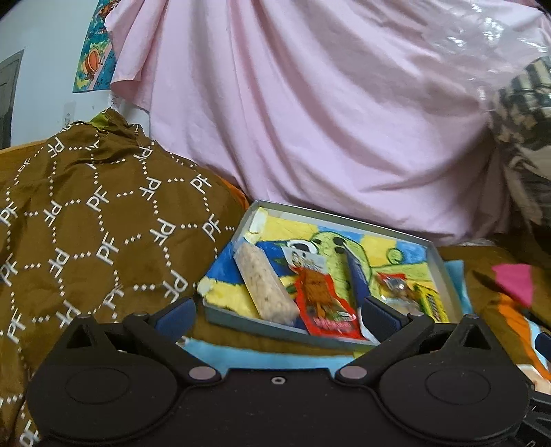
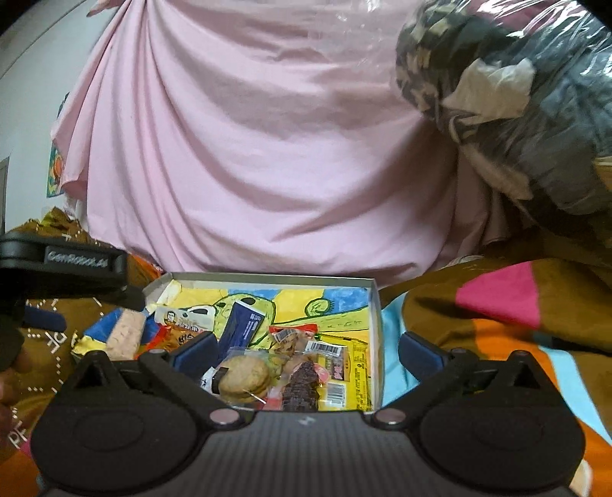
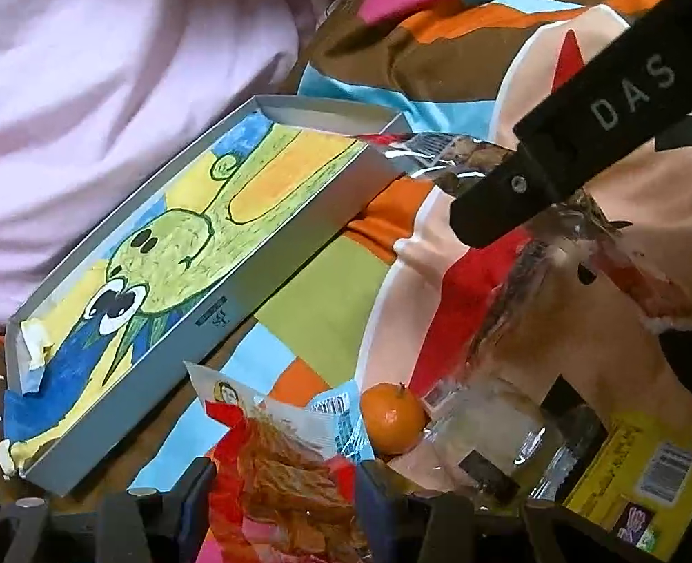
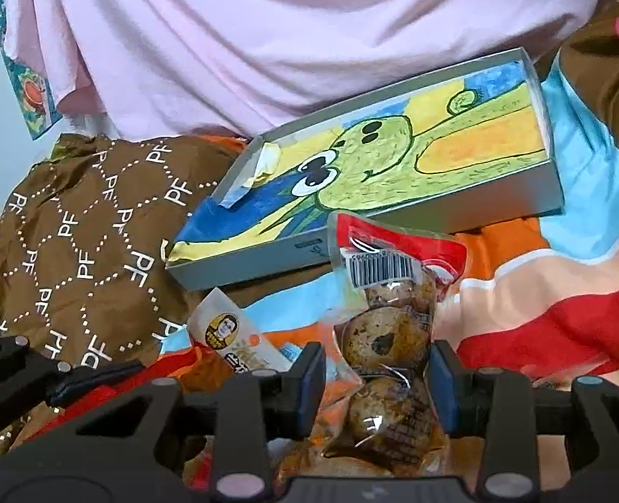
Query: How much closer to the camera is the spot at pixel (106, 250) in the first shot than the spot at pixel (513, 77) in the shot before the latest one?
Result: 5.6 centimeters
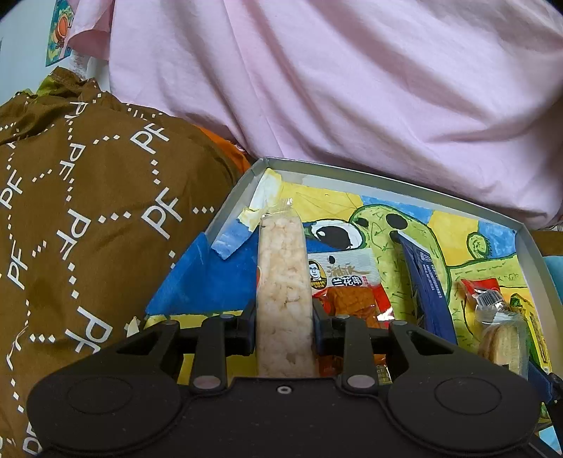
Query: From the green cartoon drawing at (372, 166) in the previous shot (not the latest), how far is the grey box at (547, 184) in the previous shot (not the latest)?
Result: roughly 20.6 centimeters
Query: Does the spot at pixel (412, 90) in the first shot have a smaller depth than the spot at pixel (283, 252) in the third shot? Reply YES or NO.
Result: NO
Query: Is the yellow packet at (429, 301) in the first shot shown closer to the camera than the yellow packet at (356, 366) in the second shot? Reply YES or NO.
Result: NO
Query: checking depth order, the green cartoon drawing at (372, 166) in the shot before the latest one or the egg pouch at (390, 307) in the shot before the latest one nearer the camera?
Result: the egg pouch
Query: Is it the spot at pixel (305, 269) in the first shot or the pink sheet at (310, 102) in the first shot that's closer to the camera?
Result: the spot at pixel (305, 269) in the first shot
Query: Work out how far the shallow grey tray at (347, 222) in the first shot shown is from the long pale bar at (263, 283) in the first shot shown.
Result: roughly 23.9 centimeters
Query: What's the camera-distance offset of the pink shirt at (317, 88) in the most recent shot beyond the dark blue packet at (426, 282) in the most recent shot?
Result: roughly 6.0 centimeters
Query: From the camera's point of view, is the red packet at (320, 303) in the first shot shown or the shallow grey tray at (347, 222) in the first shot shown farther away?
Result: the shallow grey tray
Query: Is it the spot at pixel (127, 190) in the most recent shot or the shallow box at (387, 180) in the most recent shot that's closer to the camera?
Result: the spot at pixel (127, 190) in the most recent shot
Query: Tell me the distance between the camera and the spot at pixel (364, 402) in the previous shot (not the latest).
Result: roughly 12.6 centimeters
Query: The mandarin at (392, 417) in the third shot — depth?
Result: roughly 23.6 centimeters
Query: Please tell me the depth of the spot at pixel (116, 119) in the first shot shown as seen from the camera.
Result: roughly 37.1 centimeters
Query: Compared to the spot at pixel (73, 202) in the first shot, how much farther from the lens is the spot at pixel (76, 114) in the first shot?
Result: roughly 25.5 centimeters
